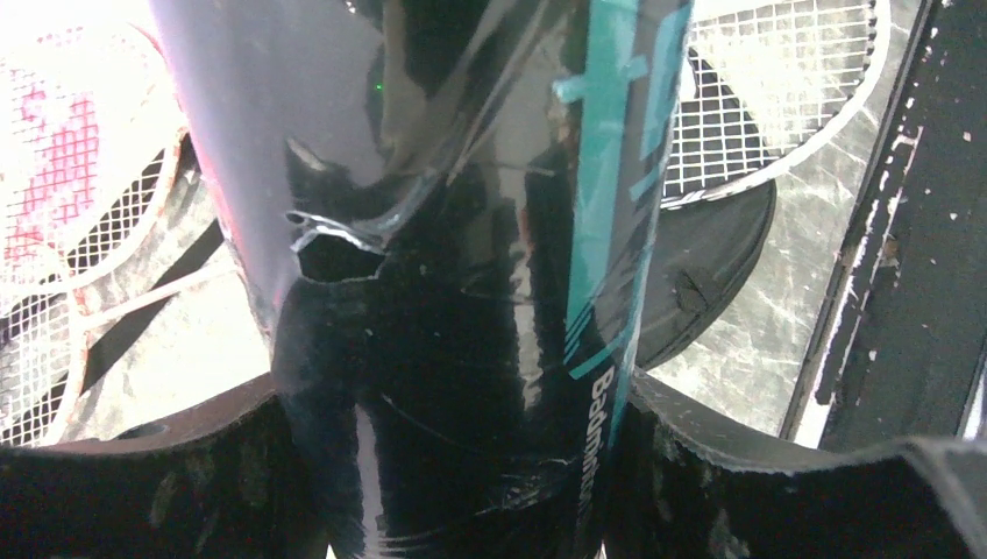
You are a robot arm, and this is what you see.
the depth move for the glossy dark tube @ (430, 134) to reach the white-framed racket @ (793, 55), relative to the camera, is farther
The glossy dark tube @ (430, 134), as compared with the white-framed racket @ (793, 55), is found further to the left in the image.
